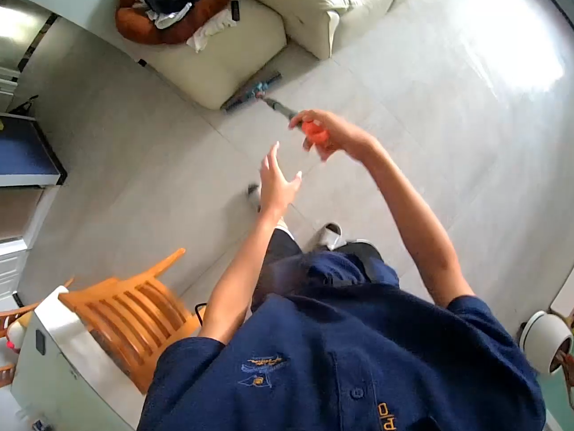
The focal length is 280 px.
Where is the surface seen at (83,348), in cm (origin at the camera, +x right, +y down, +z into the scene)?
(-106.3, 69.7, 102.9)

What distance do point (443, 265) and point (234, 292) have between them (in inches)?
13.69

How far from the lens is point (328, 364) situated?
252 millimetres

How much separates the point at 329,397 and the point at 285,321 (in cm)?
16.0

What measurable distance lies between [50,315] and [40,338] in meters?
0.164

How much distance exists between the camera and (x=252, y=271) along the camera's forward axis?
50.6cm

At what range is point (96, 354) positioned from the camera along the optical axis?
1054mm

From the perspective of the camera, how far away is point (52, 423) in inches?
38.07

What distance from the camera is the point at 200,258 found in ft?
5.179

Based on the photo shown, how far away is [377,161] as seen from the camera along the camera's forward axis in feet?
1.358

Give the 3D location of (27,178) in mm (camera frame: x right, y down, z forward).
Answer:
(-2062, -379, 1466)

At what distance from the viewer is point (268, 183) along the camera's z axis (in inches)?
24.03

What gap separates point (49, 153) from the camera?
5.169ft

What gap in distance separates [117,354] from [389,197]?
0.872 m

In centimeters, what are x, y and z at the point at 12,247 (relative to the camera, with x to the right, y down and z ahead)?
(-291.4, 25.0, 181.3)

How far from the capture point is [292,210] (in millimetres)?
1581

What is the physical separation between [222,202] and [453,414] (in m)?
1.549
